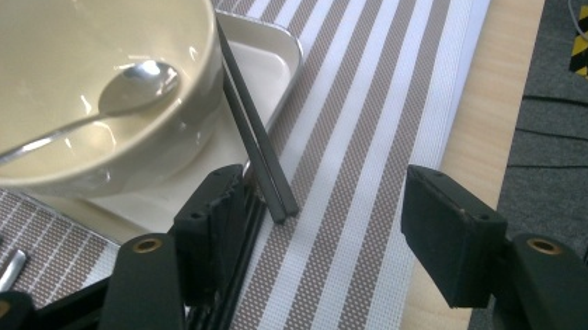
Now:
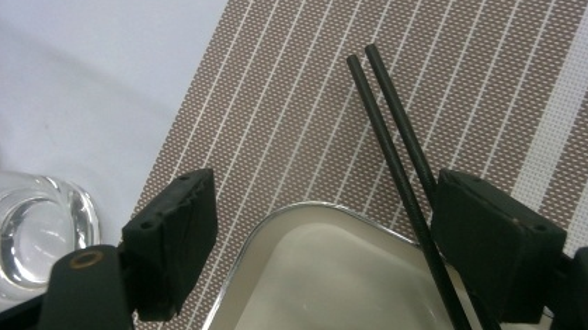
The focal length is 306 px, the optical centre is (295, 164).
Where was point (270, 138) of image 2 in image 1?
out of view
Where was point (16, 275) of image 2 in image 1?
out of view
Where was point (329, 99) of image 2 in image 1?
out of view
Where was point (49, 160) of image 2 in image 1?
out of view
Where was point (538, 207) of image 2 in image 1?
[266, 7]
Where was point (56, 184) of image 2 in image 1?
out of view
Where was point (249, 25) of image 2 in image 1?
out of view
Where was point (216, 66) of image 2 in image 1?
out of view
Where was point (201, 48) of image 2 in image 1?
out of view
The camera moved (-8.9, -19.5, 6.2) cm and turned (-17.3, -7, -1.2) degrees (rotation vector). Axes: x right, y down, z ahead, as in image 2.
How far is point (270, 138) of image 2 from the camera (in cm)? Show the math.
Same point in image 1: out of view, so can't triangulate
Depth by eye ≈ 14.2 cm
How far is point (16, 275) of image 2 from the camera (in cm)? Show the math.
Same point in image 1: out of view, so can't triangulate
Depth by eye ≈ 15.5 cm
